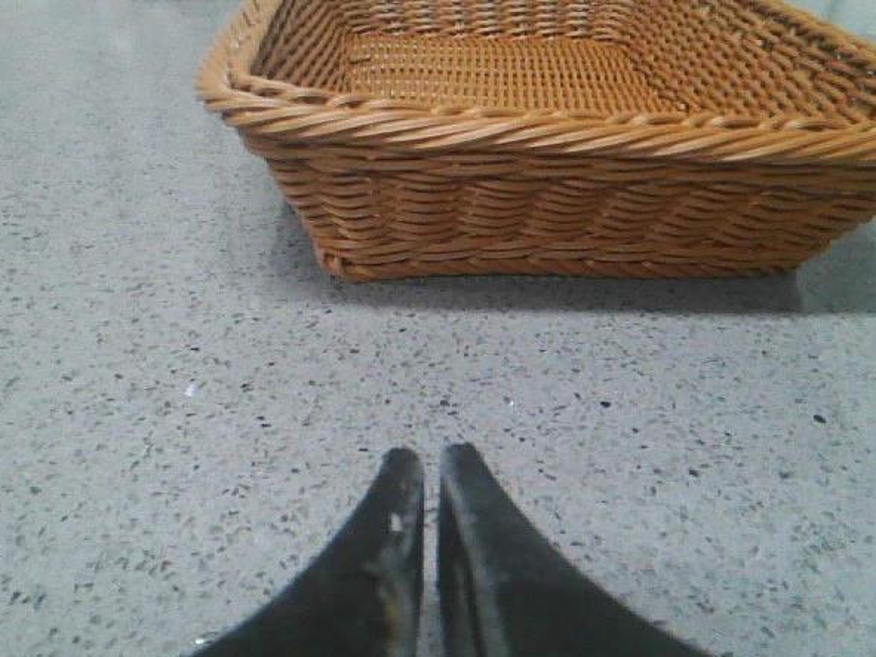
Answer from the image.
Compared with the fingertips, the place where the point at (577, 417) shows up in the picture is higher.
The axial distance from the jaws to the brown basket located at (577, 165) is 0.11 m.
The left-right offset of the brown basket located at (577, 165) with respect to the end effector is 0.04 m right.
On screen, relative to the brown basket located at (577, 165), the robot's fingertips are lower.
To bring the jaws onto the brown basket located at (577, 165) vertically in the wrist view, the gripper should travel 0.04 m up.
